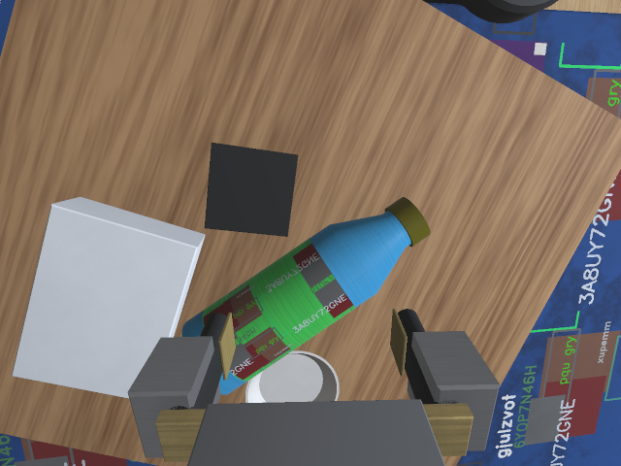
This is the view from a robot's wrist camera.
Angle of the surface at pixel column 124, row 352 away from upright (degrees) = 90 degrees
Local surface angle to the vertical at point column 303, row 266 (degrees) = 39 degrees
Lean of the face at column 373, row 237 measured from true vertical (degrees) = 50 degrees
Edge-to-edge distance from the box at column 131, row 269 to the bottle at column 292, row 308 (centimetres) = 0.5cm
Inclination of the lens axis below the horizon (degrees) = 75 degrees
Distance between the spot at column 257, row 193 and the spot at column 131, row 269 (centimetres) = 8.5cm
